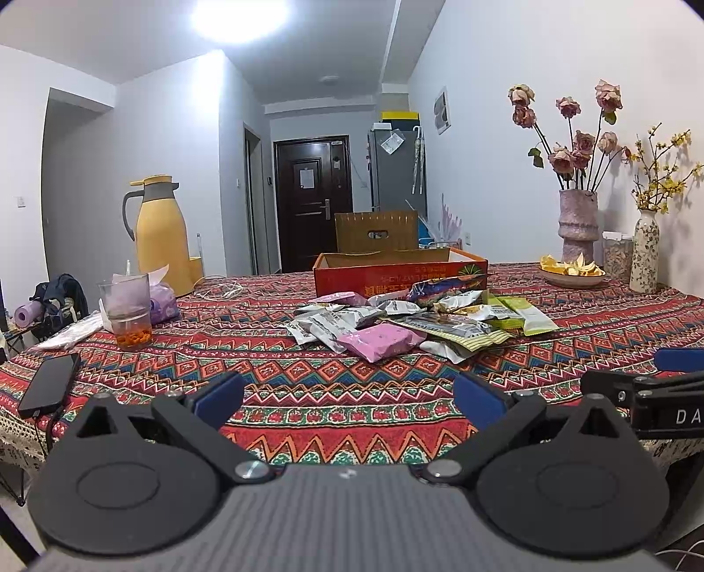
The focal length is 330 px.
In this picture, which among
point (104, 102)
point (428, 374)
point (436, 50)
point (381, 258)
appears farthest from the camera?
point (104, 102)

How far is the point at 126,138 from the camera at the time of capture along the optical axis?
254.8 centimetres

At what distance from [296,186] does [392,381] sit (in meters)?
4.92

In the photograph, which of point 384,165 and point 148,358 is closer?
point 148,358

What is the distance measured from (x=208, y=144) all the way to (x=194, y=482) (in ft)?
10.52

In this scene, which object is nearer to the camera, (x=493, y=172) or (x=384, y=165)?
(x=493, y=172)

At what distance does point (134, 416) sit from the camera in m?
0.08

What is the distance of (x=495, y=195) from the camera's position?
5.241 feet

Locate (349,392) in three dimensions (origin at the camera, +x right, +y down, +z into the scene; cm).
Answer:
(0.0, 9.3, 29.9)

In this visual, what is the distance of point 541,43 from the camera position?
814 mm

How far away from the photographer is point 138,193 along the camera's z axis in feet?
2.18

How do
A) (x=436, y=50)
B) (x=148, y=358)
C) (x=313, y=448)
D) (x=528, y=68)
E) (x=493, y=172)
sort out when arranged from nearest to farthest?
1. (x=313, y=448)
2. (x=148, y=358)
3. (x=528, y=68)
4. (x=493, y=172)
5. (x=436, y=50)

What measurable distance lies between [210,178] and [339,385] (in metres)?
2.94

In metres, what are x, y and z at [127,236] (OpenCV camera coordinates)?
(-2.287, -0.579, 2.792)

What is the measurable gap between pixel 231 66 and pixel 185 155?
1.17 meters

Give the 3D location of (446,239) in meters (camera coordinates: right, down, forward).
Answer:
(0.802, -0.446, 2.632)

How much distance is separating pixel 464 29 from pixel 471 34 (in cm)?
13.5

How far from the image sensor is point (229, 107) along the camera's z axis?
2816 millimetres

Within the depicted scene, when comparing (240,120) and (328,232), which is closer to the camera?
(240,120)

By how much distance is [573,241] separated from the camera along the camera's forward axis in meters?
0.77

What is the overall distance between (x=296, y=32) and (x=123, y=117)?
2.00 meters

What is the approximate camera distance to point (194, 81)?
2.46 m

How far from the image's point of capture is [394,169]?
3142 millimetres
